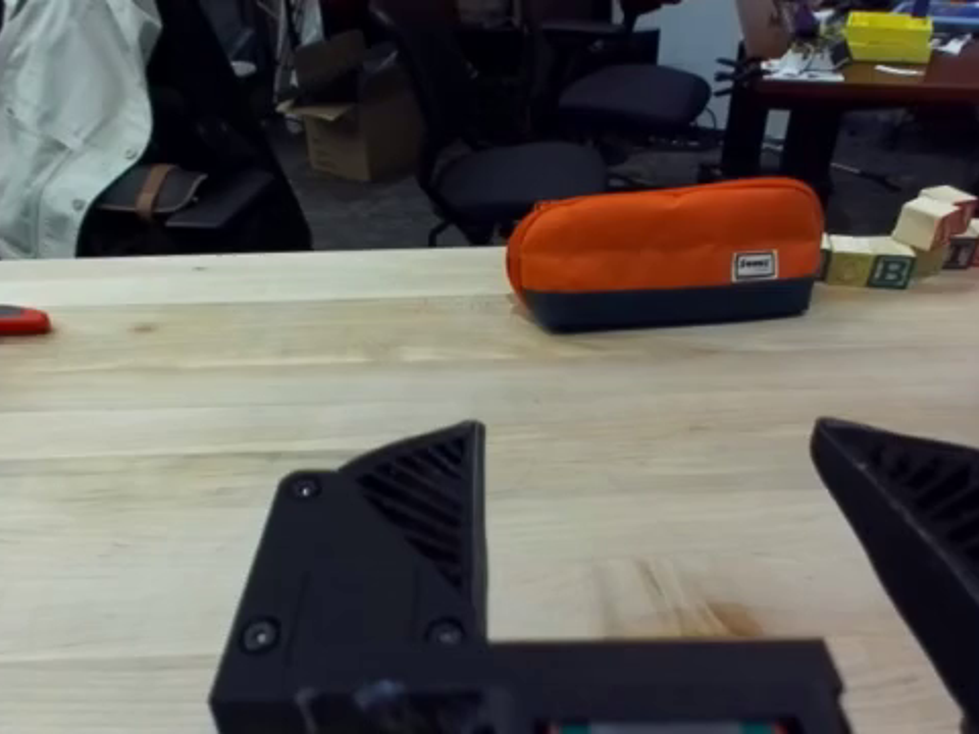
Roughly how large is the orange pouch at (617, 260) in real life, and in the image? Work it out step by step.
Physical size ~ 23.3 cm
Opposite edges: (508, 271), (821, 242)
Apparent size = sqrt((821 - 508)**2 + (271 - 242)**2) = 314 px
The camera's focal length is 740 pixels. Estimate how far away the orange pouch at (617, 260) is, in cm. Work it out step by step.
Depth = focal length * physical size / apparent size = 740 * 23.3 / 314 = 54.9 cm
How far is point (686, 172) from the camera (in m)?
2.626
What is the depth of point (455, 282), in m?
0.619
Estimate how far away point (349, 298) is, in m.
0.599
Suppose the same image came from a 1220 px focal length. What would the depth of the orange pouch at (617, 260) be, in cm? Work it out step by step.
Depth = focal length * physical size / apparent size = 1220 * 23.3 / 314 = 90.5 cm
